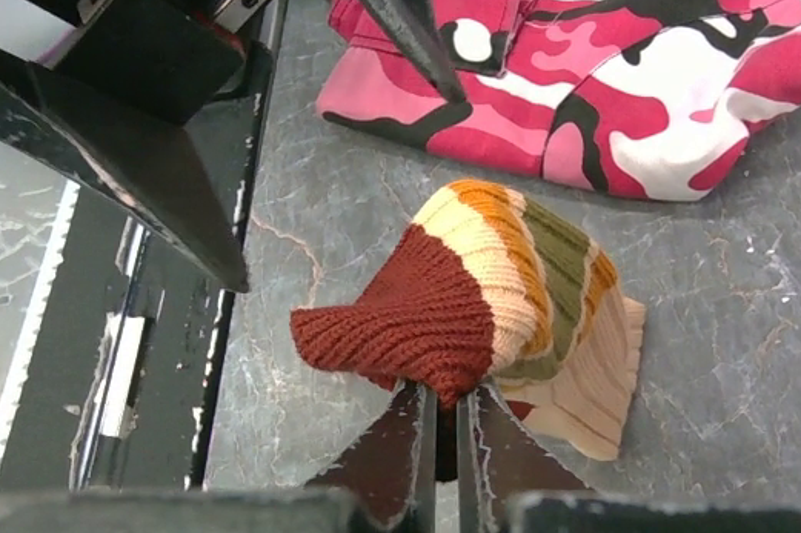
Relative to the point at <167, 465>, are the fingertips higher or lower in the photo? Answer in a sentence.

The fingertips are higher in the photo.

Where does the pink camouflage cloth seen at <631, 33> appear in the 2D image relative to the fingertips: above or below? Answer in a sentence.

The pink camouflage cloth seen at <631, 33> appears above the fingertips in the 2D image.

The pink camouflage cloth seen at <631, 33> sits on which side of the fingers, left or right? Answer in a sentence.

The pink camouflage cloth seen at <631, 33> lies to the gripper's right.

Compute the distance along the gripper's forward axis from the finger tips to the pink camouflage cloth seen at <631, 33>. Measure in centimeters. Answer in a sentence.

The fingertips would draw even with the pink camouflage cloth seen at <631, 33> after a forward move of 26.6 cm.

